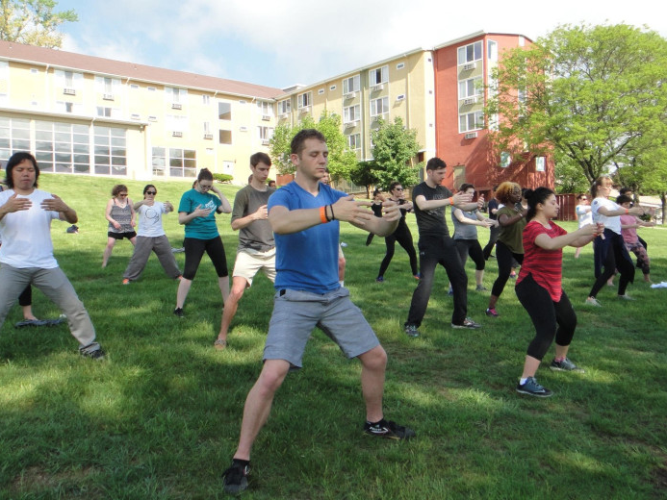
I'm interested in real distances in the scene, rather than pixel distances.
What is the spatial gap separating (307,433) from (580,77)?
142 ft

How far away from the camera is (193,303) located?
27.4 feet

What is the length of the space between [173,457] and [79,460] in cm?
62

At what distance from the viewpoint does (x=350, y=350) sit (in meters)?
3.49

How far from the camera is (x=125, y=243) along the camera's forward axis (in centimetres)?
1672

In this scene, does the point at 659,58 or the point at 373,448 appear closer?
the point at 373,448

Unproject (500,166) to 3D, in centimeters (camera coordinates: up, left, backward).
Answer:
(712, -1422, -4488)

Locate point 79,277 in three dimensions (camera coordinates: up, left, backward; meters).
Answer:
(-0.58, 5.38, -10.90)

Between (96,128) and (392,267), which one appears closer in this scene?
(392,267)

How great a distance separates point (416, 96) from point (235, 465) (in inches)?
1934

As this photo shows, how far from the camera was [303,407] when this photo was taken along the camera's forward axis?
170 inches

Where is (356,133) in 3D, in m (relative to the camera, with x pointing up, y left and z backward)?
(12.43, -2.44, -55.45)

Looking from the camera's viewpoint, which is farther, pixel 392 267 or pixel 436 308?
pixel 392 267

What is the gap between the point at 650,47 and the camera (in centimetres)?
3719

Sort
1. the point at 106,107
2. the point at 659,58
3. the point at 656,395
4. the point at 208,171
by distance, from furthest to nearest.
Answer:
the point at 106,107 > the point at 659,58 > the point at 208,171 > the point at 656,395

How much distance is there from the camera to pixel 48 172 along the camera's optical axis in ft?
131

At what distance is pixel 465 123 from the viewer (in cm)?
4663

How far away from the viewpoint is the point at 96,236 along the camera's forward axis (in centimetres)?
1856

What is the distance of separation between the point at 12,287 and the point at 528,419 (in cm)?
487

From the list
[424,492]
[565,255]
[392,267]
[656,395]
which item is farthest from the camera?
[565,255]

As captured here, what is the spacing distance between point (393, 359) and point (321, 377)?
1.07 meters

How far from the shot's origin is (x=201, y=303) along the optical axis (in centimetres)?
834

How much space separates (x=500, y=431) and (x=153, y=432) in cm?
261
